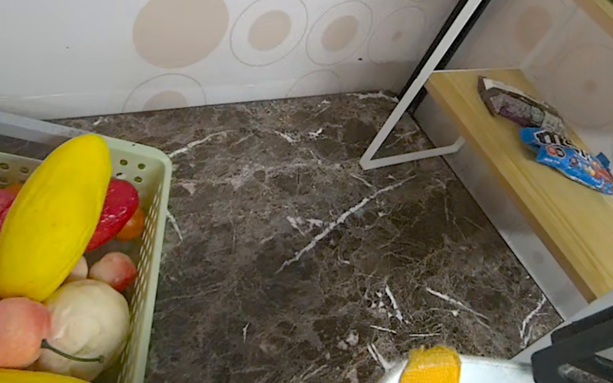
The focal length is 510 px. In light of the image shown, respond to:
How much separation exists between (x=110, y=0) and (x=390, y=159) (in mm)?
395

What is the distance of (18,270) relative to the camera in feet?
1.18

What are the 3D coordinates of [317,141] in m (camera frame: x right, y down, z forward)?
(0.018, -0.065, 0.684)

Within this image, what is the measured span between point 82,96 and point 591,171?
558 mm

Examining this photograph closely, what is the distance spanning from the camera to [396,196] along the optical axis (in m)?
0.68

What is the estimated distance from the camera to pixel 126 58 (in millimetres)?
557

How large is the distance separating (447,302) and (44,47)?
0.49 meters

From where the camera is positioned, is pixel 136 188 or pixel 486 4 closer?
pixel 136 188

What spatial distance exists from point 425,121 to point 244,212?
0.42m

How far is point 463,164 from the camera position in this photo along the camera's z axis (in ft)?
2.65

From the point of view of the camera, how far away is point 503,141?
1.787ft

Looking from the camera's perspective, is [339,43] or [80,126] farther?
[339,43]

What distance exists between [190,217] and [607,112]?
53.0cm

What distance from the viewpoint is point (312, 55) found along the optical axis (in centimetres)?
69.4

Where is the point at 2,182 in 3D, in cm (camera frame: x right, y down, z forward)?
(-25.2, -1.0, 46.1)

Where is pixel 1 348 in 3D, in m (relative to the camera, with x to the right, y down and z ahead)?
(-0.177, 0.084, 0.332)

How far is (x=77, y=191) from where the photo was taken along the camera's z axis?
388 mm

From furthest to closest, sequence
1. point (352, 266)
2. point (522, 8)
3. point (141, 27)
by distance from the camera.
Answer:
point (522, 8)
point (352, 266)
point (141, 27)

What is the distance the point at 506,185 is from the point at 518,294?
21.0 cm

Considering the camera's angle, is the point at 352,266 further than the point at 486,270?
No

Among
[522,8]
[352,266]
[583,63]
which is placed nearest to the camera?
[352,266]

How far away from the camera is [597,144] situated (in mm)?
649

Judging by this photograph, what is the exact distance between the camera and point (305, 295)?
1.762 feet
